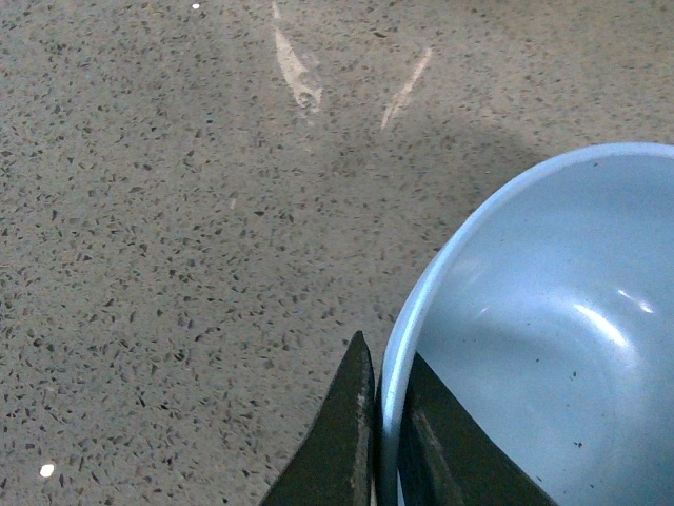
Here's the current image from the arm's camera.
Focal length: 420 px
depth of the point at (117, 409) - 13.0 centimeters
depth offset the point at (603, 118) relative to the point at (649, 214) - 7.7 centimeters
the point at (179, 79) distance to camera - 16.8 centimeters
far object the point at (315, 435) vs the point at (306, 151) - the point at (306, 151)
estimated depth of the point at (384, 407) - 7.5 centimeters
